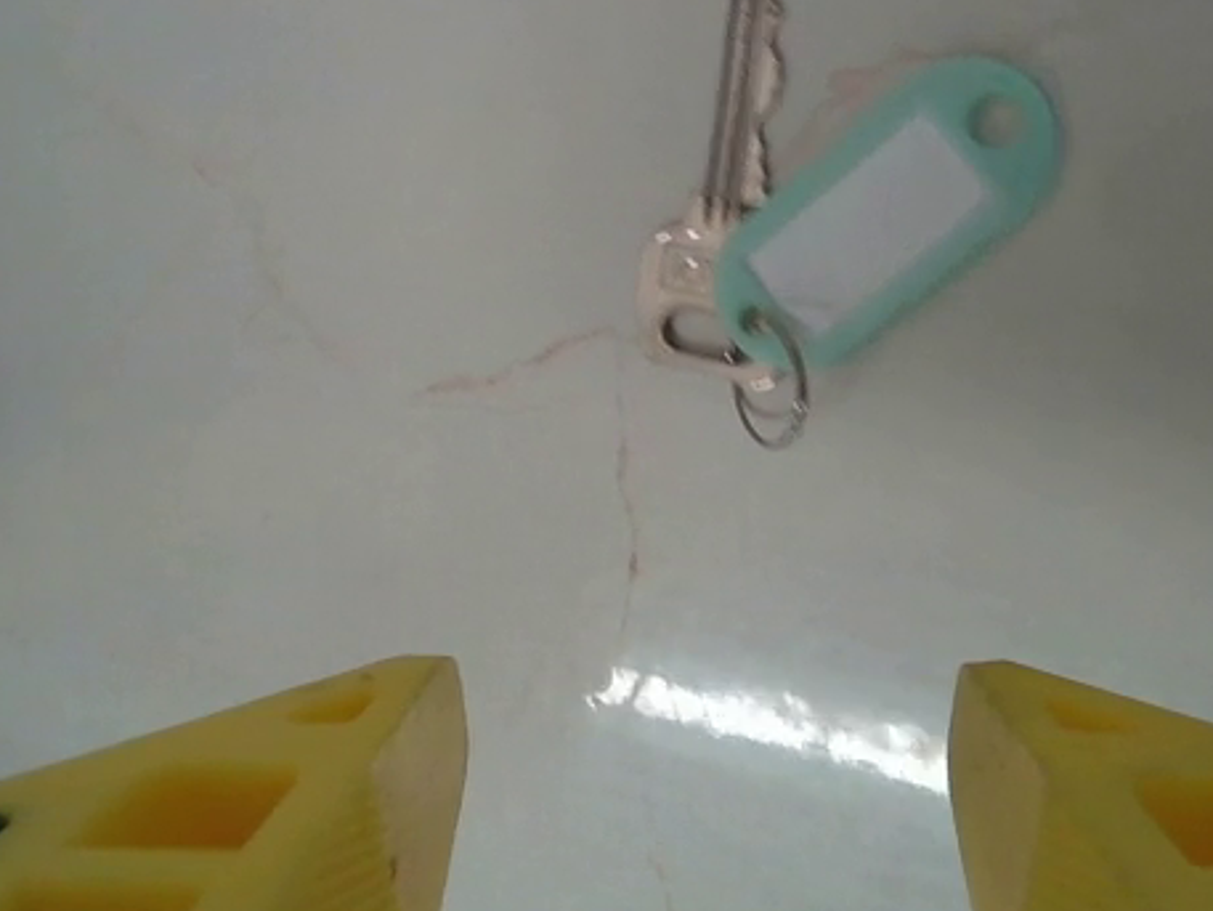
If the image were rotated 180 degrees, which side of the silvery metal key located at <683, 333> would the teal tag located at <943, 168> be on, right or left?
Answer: Left
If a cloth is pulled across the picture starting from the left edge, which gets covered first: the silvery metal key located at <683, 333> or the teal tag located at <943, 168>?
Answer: The silvery metal key
